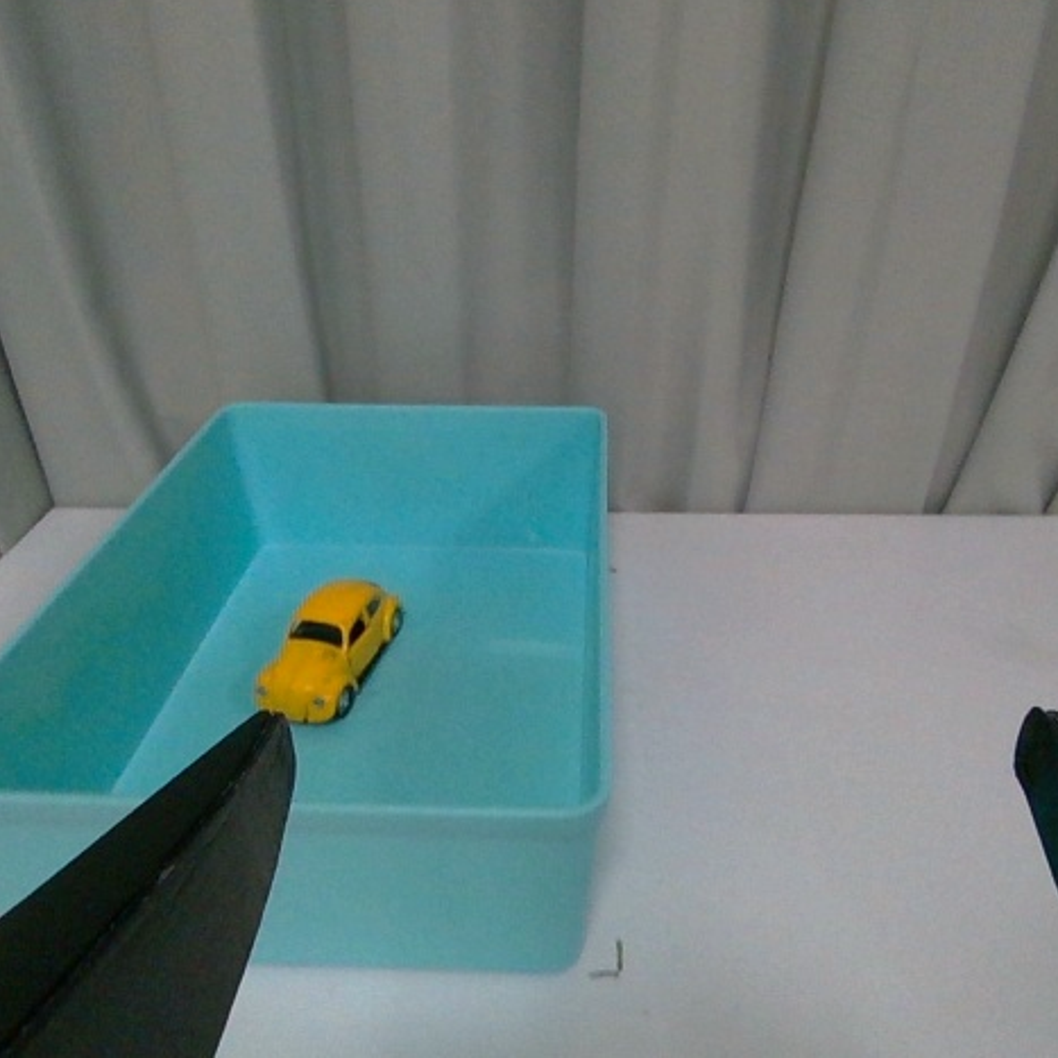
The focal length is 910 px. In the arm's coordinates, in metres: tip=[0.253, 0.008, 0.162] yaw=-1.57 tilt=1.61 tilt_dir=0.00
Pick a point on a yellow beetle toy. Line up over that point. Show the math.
Yellow beetle toy: pixel (331, 646)
Going straight down, the gripper lands: below the picture
Offset right in the picture ≈ -0.118 m
Offset up in the picture ≈ 0.296 m
Picture right, in the arm's axes = (cos(yaw), sin(yaw)) = (cos(-1.57), sin(-1.57)) = (0.001, -1.000)
Picture up, in the arm's axes = (-sin(yaw), cos(yaw)) = (1.000, 0.001)
Move = offset right × picture right + offset up × picture up = -0.118 × (0.001, -1.000) + 0.296 × (1.000, 0.001) = (0.296, 0.118) m
New position = tip + move = (0.253, 0.008) + (0.296, 0.118) = (0.549, 0.126) m
Distance to move = √(0.296² + 0.118²) = 0.319 m
Already lined up (within 0.02 m)? 0.319 ≥ 0.02, so no
